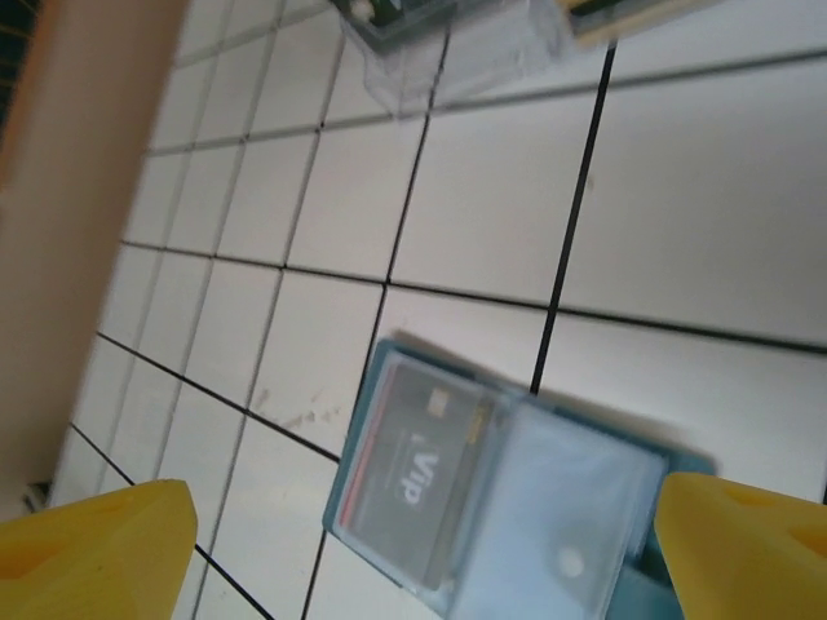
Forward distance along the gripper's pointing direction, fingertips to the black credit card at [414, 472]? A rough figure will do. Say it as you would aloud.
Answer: One hundred five millimetres.
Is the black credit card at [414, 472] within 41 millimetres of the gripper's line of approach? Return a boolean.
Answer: False
